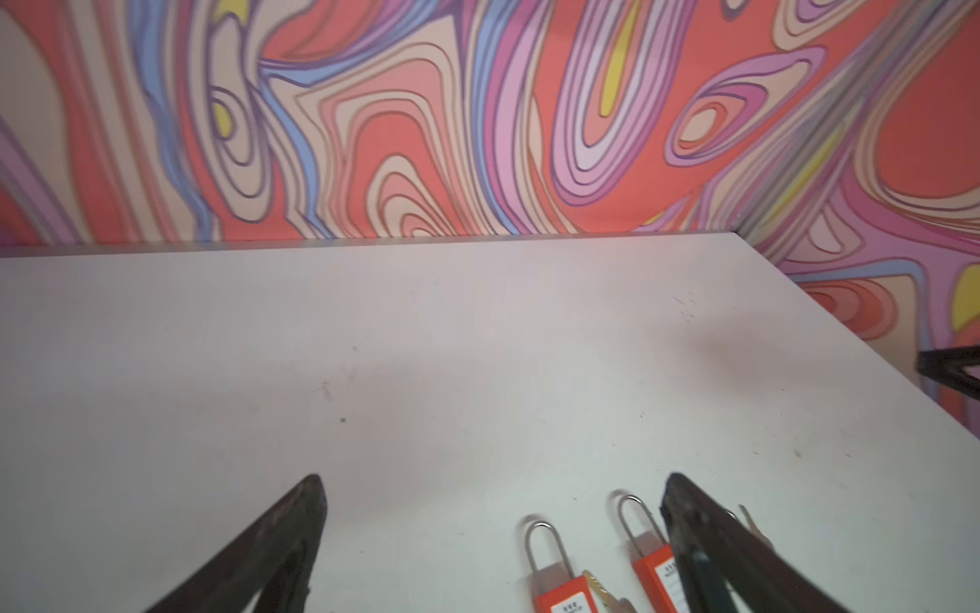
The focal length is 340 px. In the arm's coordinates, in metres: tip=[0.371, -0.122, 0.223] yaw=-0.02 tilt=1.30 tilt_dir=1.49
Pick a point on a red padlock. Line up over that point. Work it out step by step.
Red padlock: pixel (569, 592)
Where the gripper would land: below the image
Gap right in the image ≈ 0.098 m
Gap up in the image ≈ 0.014 m
Image right, in the arm's axes = (cos(yaw), sin(yaw)) = (cos(-0.02), sin(-0.02)) = (1.000, -0.020)
Image up, in the arm's axes = (-sin(yaw), cos(yaw)) = (0.020, 1.000)
Move = gap right · image right + gap up · image up = 0.098 · (1.000, -0.020) + 0.014 · (0.020, 1.000) = (0.098, 0.012) m
Target = tip + move = (0.371, -0.122) + (0.098, 0.012) = (0.469, -0.110) m
Distance to move = √(0.098² + 0.012²) = 0.099 m
Lined up to begin with (within 0.02 m)? 0.099 ≥ 0.02, so no
